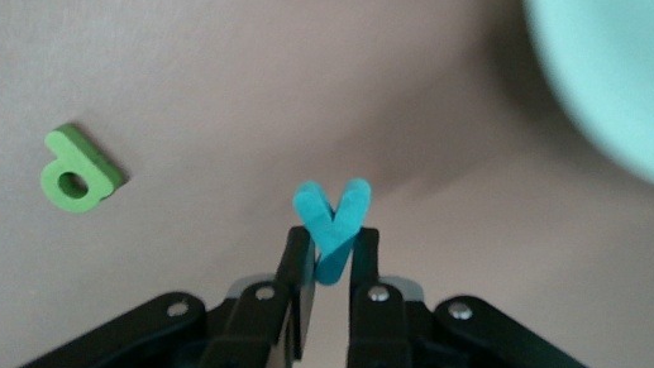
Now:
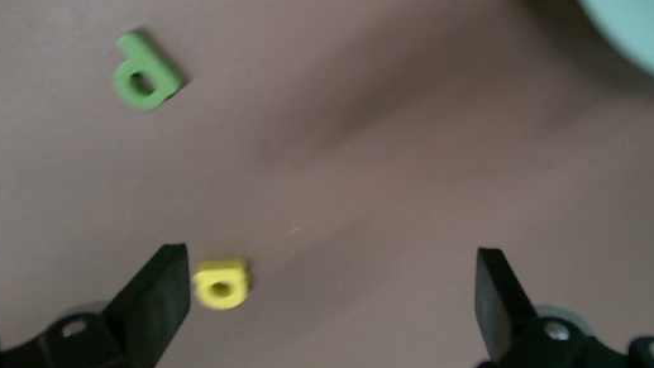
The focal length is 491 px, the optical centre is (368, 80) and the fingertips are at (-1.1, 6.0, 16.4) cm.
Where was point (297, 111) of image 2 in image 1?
[249, 210]
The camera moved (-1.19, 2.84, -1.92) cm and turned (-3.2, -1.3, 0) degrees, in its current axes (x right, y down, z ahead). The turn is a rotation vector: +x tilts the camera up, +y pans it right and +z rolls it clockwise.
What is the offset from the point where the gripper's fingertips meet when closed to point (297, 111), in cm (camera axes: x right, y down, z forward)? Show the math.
Same point in image 1: (249, 210)
Lens distortion: small
Corrected for the turn = (249, 210) rotated by (3.2, 1.3, 0) degrees = (262, 180)
Parallax in y = 180 - 111 = 69 px
Pixels from centre = 180 - 80 = 100 px
Depth = (focal length × move down - pixels from centre × move ahead) / parallax = (491 × 2.84 - 100 × (-1.92)) / 69 = (1394.44 - (-192)) / 69 = 1586.44 / 69 = 23.0 cm
Right of the camera = (x - centre x) × depth / focal length = (297 - 368) × 23.0 / 491 = -3.3 cm
Down from the camera = (y - centre y) × depth / focal length = (111 - 80) × 23.0 / 491 = 1.5 cm
Offset = (right, down, depth) - fingertips = (-3.3, 1.5, 23.0) - (-1.1, 6.0, 16.4) = (-2.2, -4.5, 6.6) cm
Would the fingertips close on that exact spot? no
